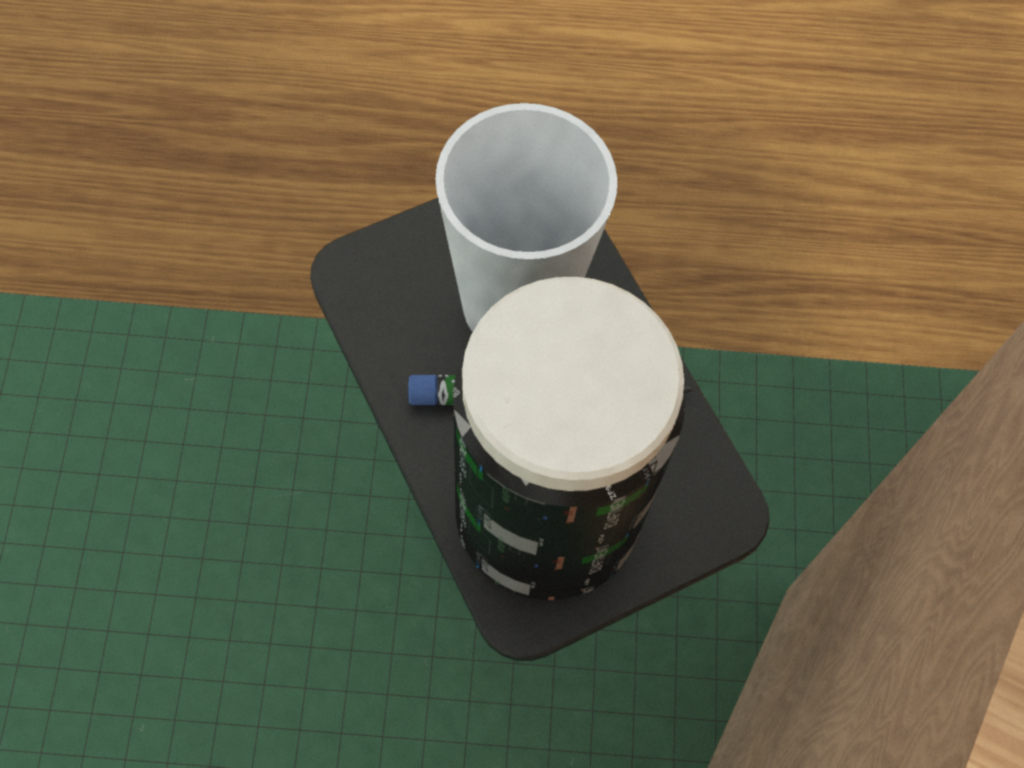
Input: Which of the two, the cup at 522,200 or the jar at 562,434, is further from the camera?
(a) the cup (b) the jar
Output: (a)
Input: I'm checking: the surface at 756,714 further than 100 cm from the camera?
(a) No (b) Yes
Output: (a)
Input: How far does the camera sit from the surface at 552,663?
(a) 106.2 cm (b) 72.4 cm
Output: (b)
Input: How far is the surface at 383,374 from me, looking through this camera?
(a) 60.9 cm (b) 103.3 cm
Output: (a)
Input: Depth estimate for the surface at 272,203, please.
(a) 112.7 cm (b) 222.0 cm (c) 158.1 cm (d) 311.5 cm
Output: (c)
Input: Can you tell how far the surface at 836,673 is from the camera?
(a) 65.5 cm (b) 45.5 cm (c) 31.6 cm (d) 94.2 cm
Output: (b)
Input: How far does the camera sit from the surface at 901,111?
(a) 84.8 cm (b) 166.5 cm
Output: (b)
